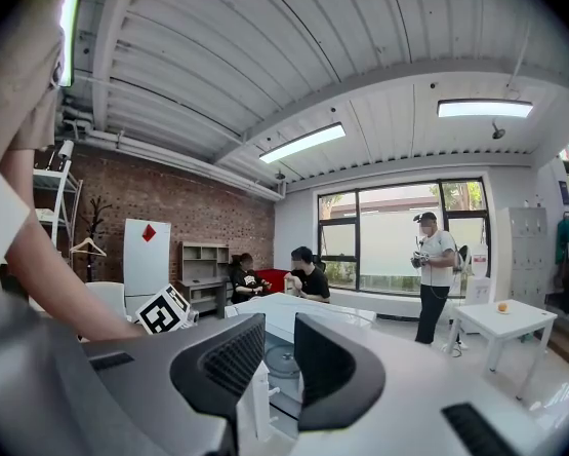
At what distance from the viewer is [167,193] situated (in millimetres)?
2143

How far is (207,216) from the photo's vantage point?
2715 mm

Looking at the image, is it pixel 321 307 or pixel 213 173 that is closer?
pixel 321 307

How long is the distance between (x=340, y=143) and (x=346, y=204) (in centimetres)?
148.3

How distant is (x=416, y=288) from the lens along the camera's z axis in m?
2.31

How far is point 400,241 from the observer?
2633mm

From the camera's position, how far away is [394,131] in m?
1.79

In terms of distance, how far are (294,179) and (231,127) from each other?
2053 millimetres

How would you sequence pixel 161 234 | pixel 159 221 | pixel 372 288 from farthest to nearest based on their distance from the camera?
1. pixel 372 288
2. pixel 159 221
3. pixel 161 234

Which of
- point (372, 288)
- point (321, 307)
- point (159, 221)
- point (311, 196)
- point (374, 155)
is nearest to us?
point (321, 307)

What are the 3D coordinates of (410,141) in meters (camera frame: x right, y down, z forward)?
(1.971, -1.393, 1.880)

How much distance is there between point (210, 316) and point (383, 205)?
4.06 meters

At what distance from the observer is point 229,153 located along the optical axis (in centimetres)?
228.2

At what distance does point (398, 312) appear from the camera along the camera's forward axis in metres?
2.23

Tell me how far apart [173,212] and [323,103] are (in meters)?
2.57

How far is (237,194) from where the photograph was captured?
3.30 meters

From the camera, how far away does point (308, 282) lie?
5.922 feet

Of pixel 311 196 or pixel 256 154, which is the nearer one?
pixel 256 154

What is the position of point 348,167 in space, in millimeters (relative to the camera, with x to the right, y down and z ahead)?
(1329, -1272, 3038)

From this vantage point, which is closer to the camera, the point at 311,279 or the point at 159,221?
the point at 311,279

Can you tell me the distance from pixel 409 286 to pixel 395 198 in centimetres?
176.9

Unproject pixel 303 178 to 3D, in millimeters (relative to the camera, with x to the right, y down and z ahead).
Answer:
(470, -1209, 3671)

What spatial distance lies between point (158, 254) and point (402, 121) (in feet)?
11.54
